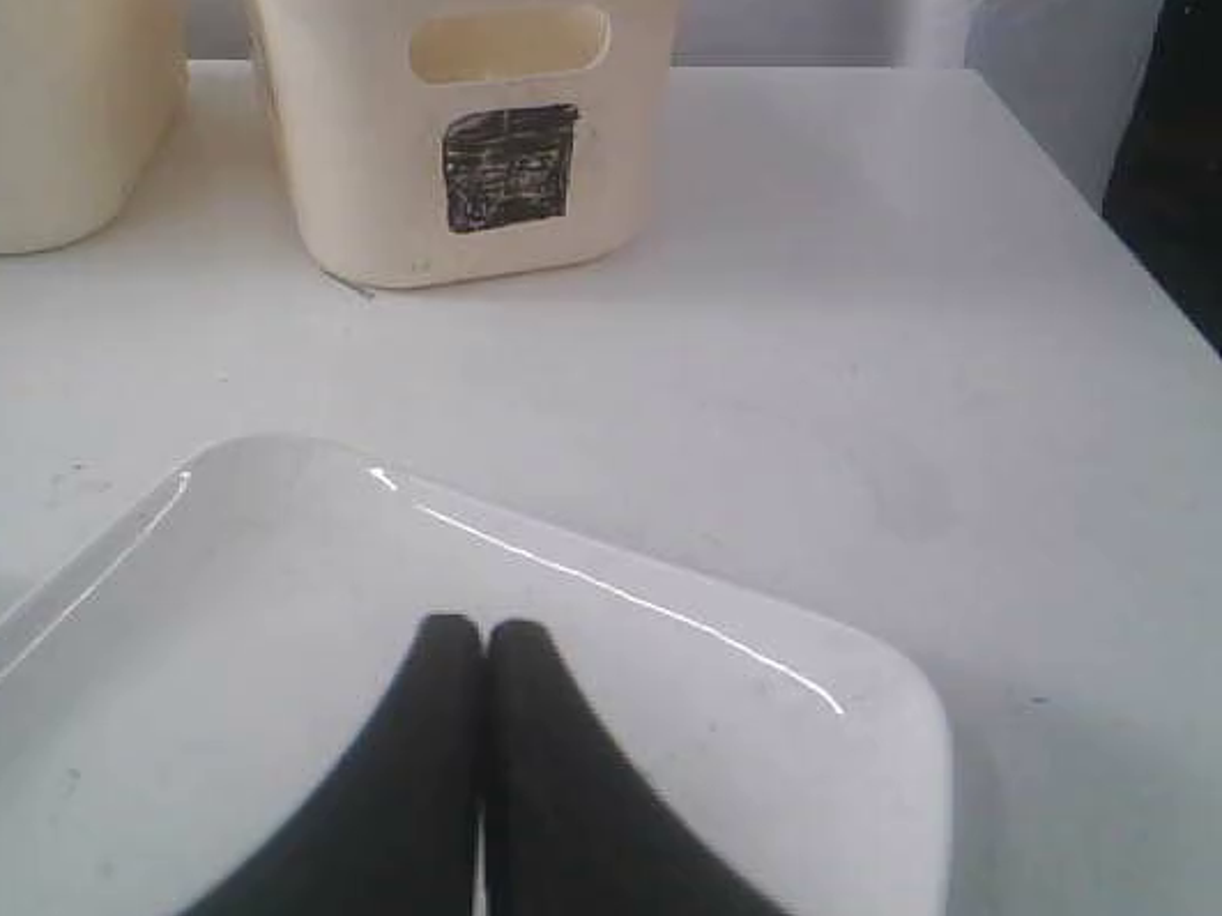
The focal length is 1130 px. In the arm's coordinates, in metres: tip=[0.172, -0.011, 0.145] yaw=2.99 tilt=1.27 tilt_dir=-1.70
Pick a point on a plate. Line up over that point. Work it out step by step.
Plate: pixel (210, 668)
Spot straight below the gripper: below the picture
Gap right in the picture ≈ -0.089 m
Gap up in the picture ≈ 0.143 m
Picture right, in the arm's axes = (cos(yaw), sin(yaw)) = (cos(2.99), sin(2.99)) = (-0.989, 0.151)
Picture up, in the arm's axes = (-sin(yaw), cos(yaw)) = (-0.151, -0.989)
Move = gap right · picture right + gap up · picture up = -0.089 · (-0.989, 0.151) + 0.143 · (-0.151, -0.989) = (0.066, -0.155) m
Target = tip + move = (0.172, -0.011) + (0.066, -0.155) = (0.238, -0.166) m
Length of the move = √(0.066² + (-0.155)²) = 0.168 m
Already lined up (within 0.02 m)? 0.168 ≥ 0.02, so no
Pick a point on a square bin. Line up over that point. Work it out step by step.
Square bin: pixel (461, 84)
Spot straight below the gripper: below the picture
Gap right in the picture ≈ -0.012 m
Gap up in the picture ≈ 0.347 m
Picture right, in the arm's axes = (cos(yaw), sin(yaw)) = (cos(2.99), sin(2.99)) = (-0.989, 0.151)
Picture up, in the arm's axes = (-sin(yaw), cos(yaw)) = (-0.151, -0.989)
Move = gap right · picture right + gap up · picture up = -0.012 · (-0.989, 0.151) + 0.347 · (-0.151, -0.989) = (-0.041, -0.345) m
Target = tip + move = (0.172, -0.011) + (-0.041, -0.345) = (0.131, -0.356) m
Length of the move = √((-0.041)² + (-0.345)²) = 0.347 m
Already lined up (within 0.02 m)? 0.347 ≥ 0.02, so no
